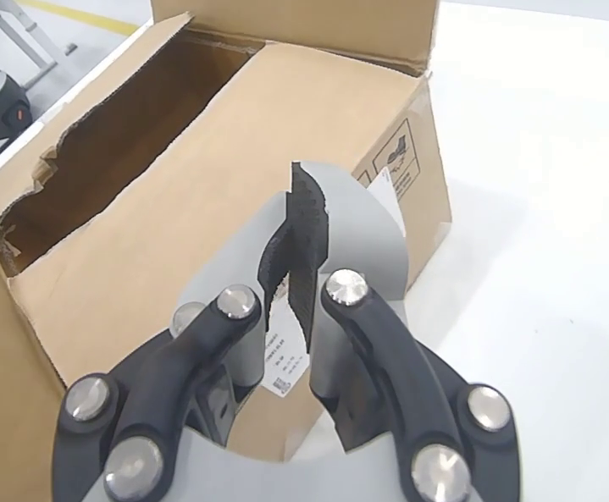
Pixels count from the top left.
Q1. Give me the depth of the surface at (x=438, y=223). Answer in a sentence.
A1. The surface at (x=438, y=223) has a depth from the camera of 30.3 cm.

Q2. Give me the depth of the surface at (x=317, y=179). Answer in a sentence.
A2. The surface at (x=317, y=179) has a depth from the camera of 11.0 cm.

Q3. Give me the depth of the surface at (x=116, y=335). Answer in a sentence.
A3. The surface at (x=116, y=335) has a depth from the camera of 19.8 cm.

